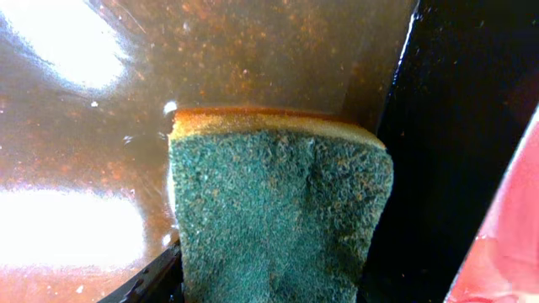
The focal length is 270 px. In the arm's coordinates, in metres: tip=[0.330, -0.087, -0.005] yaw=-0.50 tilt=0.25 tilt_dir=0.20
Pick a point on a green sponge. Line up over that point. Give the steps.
Green sponge: pixel (278, 202)
Spot straight below the gripper: (268, 249)
Offset right in the image: about -0.002 m
Offset up in the image: about 0.029 m
Image right, in the arm's axes = (cos(yaw), sin(yaw)) = (cos(-0.50), sin(-0.50)) = (0.878, -0.479)
Image up, in the arm's axes = (-sin(yaw), cos(yaw)) = (0.479, 0.878)
Move = offset right * image right + offset up * image up = -0.002 * (0.878, -0.479) + 0.029 * (0.479, 0.878) = (0.012, 0.026) m
New position = tip + move = (0.330, -0.087) + (0.012, 0.026) = (0.342, -0.061) m
Length of the move = sqrt(0.012^2 + 0.026^2) = 0.029 m
Lined up to begin with (within 0.02 m)? 0.029 >= 0.02, so no
